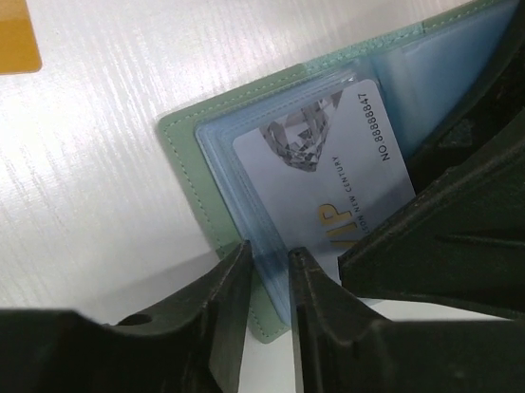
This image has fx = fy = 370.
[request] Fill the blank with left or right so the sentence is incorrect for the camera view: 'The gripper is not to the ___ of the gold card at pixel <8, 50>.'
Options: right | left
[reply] right
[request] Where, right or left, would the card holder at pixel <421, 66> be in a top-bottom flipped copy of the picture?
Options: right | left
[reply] right
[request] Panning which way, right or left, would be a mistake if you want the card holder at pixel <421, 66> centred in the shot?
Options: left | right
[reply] left
